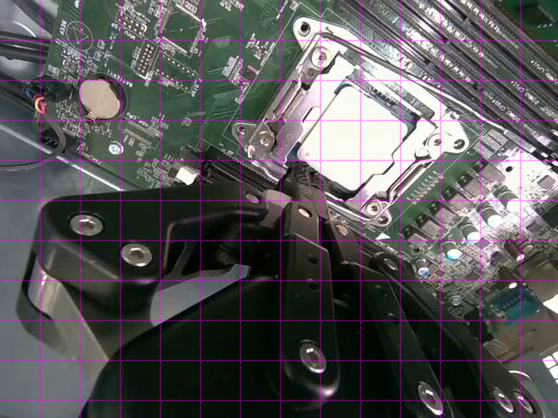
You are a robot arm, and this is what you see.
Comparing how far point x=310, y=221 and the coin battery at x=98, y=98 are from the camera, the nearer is point x=310, y=221.
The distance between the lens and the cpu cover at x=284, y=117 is 164mm.
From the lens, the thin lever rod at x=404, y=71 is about 154mm away.
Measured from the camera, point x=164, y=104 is 172mm away.
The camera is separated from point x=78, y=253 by 65mm.
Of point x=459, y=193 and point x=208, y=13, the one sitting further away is point x=459, y=193.
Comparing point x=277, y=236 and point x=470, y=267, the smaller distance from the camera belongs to point x=277, y=236.
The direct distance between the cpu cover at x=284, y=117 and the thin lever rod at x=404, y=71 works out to 57mm.
